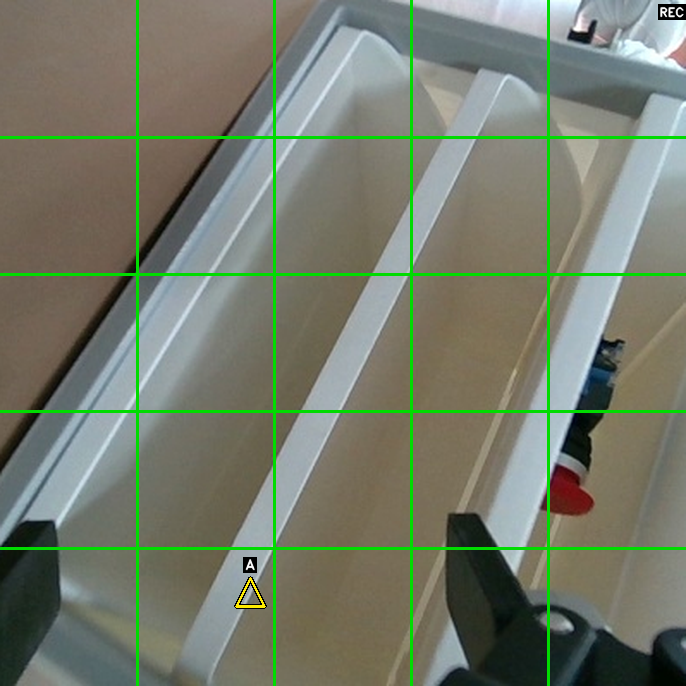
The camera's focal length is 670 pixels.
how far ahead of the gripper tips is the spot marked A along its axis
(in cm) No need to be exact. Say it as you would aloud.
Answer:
Three centimetres
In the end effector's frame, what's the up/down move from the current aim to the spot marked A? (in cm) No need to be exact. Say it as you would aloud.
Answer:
Down: three centimetres
